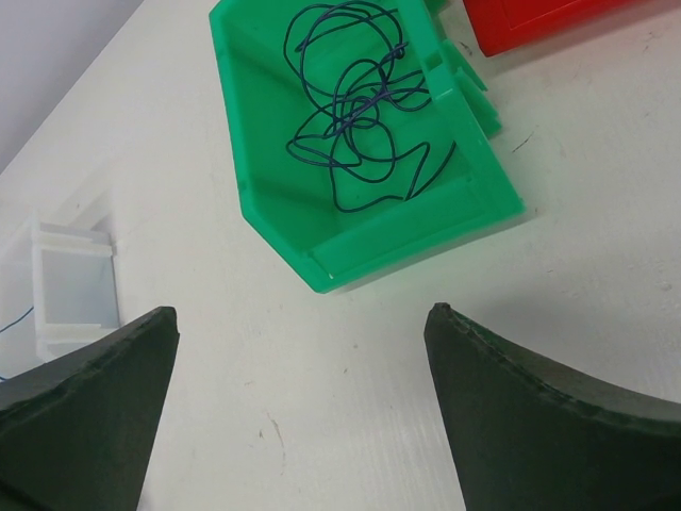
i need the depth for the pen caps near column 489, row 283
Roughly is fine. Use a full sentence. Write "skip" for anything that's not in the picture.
skip
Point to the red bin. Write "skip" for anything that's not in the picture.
column 536, row 20
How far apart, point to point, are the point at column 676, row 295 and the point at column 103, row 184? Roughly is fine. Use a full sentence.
The straight-line distance between the point at column 676, row 295 and the point at column 103, row 184 is 51 centimeters.
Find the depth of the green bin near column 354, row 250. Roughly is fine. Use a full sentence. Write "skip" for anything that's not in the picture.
Along the camera's viewing axis, the green bin near column 354, row 250 is 24 centimeters out.
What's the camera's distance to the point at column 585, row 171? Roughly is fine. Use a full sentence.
From the lens, the point at column 585, row 171 is about 22 centimeters away.
